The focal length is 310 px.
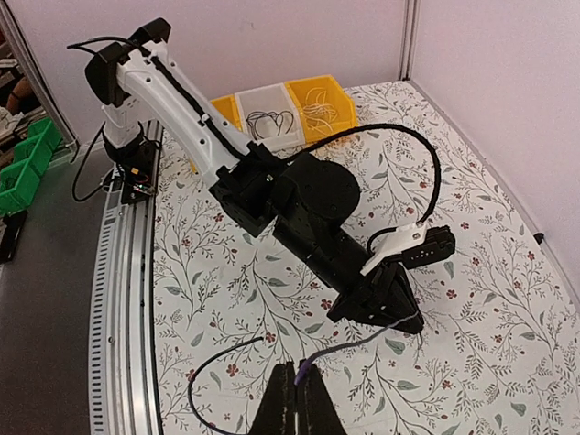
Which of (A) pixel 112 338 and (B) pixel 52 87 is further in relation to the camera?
(B) pixel 52 87

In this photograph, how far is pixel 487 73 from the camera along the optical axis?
1.718 feet

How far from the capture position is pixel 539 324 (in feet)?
1.237

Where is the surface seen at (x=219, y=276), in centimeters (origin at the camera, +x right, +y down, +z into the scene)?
(-11.6, 9.6, 49.8)

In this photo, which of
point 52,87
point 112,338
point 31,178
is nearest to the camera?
point 112,338

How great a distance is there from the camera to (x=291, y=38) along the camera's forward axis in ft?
2.368

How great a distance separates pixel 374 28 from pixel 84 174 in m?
0.876

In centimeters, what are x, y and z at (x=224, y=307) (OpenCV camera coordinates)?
(-10.1, 13.9, 46.5)

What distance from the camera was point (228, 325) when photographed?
0.445 meters

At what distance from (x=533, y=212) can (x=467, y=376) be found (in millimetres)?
365

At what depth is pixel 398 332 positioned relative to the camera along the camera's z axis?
1.354ft

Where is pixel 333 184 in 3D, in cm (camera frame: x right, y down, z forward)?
(3.8, -2.8, 26.6)

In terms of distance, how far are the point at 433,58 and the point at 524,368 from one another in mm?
740

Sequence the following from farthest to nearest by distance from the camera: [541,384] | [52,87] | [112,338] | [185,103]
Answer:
[52,87], [112,338], [541,384], [185,103]

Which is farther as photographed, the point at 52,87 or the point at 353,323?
the point at 52,87

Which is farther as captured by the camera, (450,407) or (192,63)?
(192,63)

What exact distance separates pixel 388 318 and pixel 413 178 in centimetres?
35.0

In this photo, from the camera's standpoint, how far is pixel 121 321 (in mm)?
456

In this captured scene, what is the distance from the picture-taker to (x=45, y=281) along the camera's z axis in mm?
512

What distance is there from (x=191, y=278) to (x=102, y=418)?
0.285 meters

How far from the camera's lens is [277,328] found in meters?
0.437

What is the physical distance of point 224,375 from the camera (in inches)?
15.75

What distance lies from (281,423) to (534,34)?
64.2 cm
